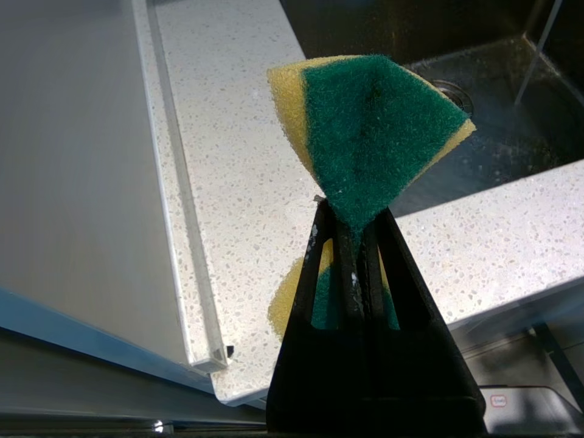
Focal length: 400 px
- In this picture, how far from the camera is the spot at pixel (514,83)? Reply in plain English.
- The spot at pixel (514,83) appears at a camera distance of 64.8 centimeters.
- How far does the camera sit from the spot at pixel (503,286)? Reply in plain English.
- The z-distance from the camera to the spot at pixel (503,286) is 30.3 centimeters.
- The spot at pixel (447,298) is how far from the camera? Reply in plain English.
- The spot at pixel (447,298) is at a depth of 30.4 centimeters.
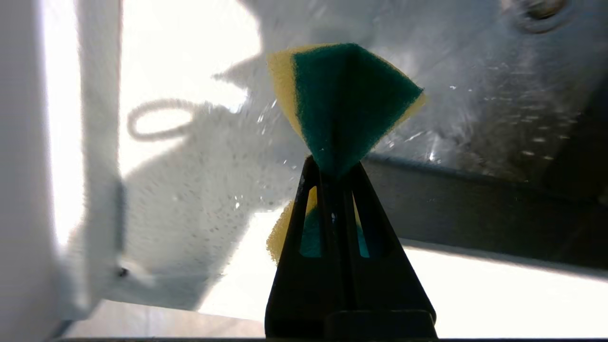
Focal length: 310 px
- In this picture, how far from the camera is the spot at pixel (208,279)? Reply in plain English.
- The spot at pixel (208,279) appears at a camera distance of 26.4 centimeters.
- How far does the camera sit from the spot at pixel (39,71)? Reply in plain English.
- The z-distance from the camera to the spot at pixel (39,71) is 15.8 centimeters.
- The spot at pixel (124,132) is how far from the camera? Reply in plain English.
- The spot at pixel (124,132) is at a depth of 21.9 centimeters.
